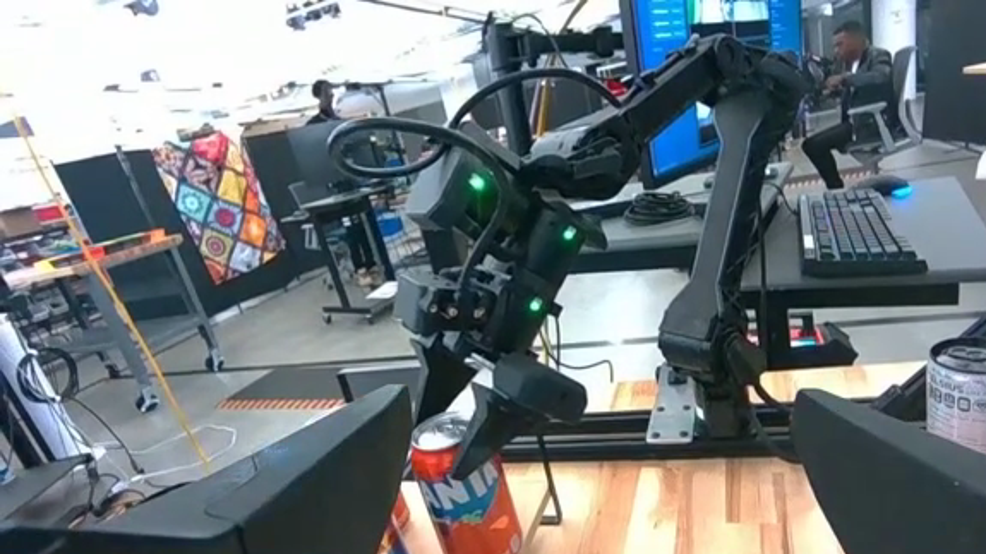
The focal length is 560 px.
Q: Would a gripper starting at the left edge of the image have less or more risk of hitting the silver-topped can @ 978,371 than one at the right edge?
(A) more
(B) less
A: (B) less
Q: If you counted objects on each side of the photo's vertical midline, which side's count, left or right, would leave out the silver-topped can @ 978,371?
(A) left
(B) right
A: (A) left
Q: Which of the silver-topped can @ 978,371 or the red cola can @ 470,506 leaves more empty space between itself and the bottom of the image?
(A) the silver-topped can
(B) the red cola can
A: (A) the silver-topped can
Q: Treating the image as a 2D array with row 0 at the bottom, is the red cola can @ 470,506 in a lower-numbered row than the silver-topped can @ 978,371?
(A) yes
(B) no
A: (A) yes
